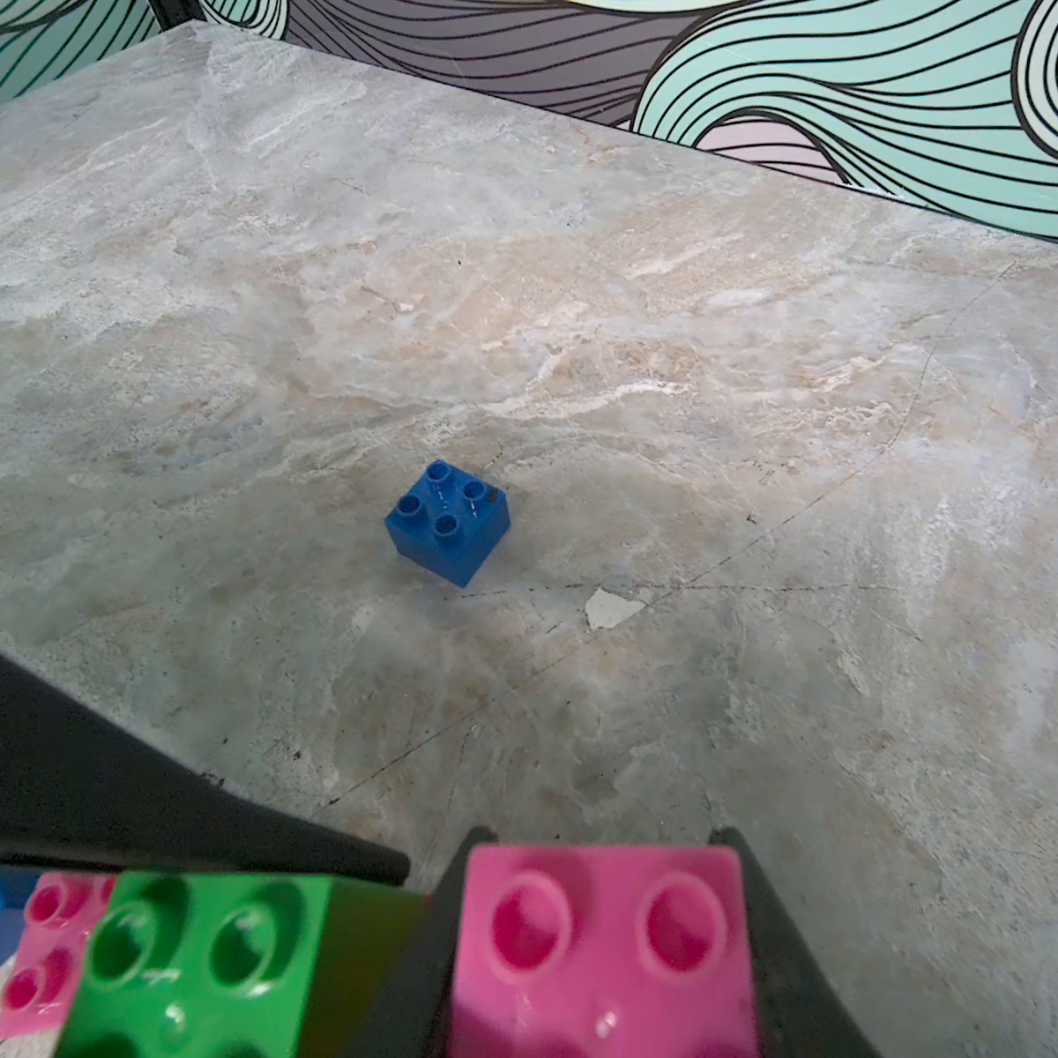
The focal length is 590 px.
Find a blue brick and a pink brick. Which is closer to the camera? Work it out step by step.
Blue brick: at (447, 523), depth ≈ 21.2 cm
Pink brick: at (606, 938), depth ≈ 6.5 cm
Comparison: 6.5 < 21.2
Answer: pink brick
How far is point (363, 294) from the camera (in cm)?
31.4
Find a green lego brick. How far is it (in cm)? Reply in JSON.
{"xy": [230, 964], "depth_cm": 7.2}
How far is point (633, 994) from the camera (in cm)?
6.2
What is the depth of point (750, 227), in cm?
35.6
